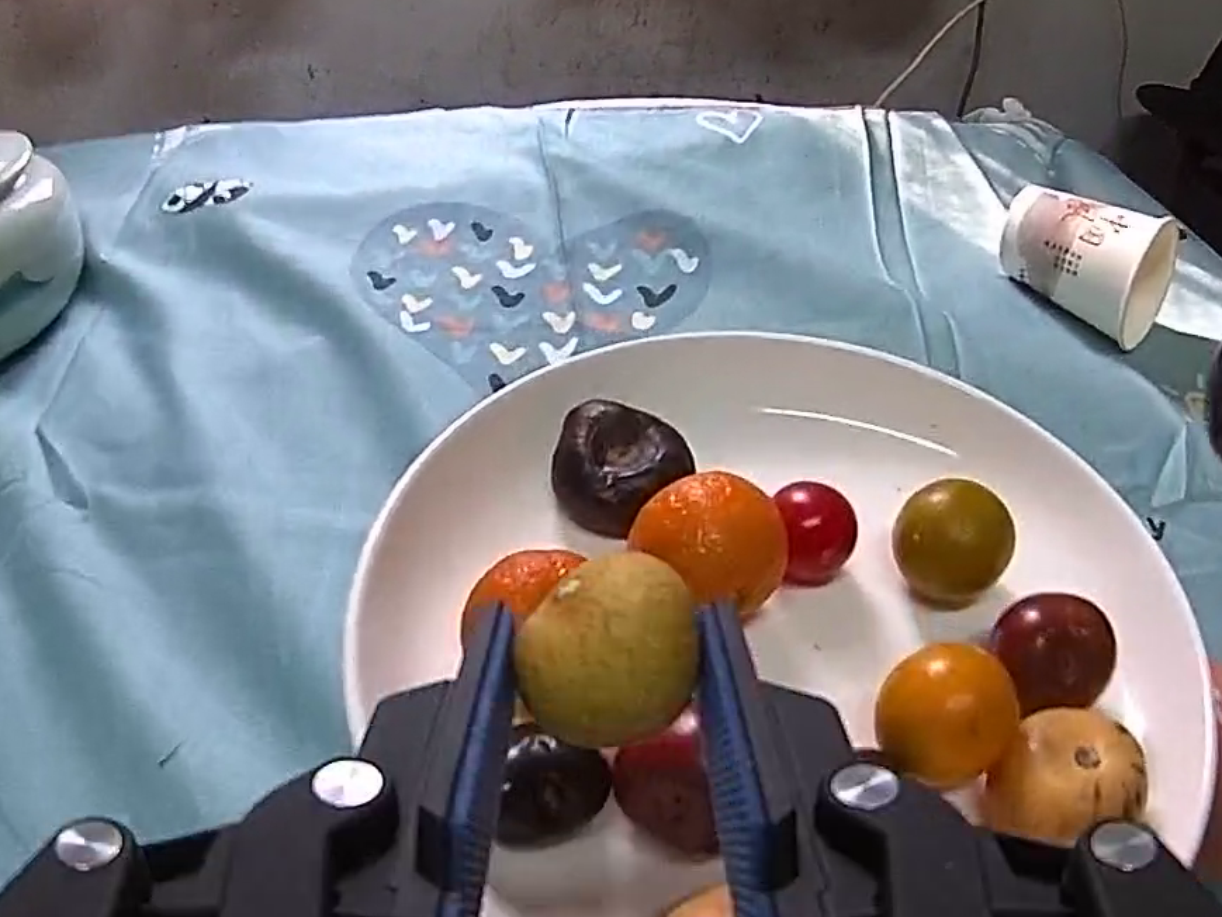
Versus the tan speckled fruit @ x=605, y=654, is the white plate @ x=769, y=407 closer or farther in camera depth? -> farther
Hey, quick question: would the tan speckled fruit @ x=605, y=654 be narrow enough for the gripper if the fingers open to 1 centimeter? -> no
